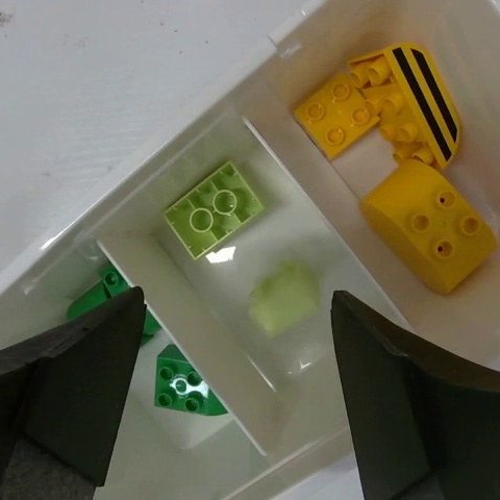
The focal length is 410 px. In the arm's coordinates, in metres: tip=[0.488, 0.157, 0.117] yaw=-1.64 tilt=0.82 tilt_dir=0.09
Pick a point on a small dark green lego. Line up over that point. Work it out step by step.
Small dark green lego: pixel (181, 390)
Where the gripper would land: (267, 271)
Error right in the picture ≈ -0.046 m
Error up in the picture ≈ -0.067 m
Picture right, in the arm's axes = (cos(yaw), sin(yaw)) = (cos(-1.64), sin(-1.64)) = (-0.069, -0.998)
Picture up, in the arm's axes = (-sin(yaw), cos(yaw)) = (0.998, -0.069)
Move = error right · picture right + error up · picture up = -0.046 · (-0.069, -0.998) + (-0.067) · (0.998, -0.069) = (-0.064, 0.051) m
Target = tip + move = (0.488, 0.157) + (-0.064, 0.051) = (0.424, 0.208) m
Length of the move = √((-0.064)² + 0.051²) = 0.082 m
Already lined up (within 0.02 m)? 0.082 ≥ 0.02, so no
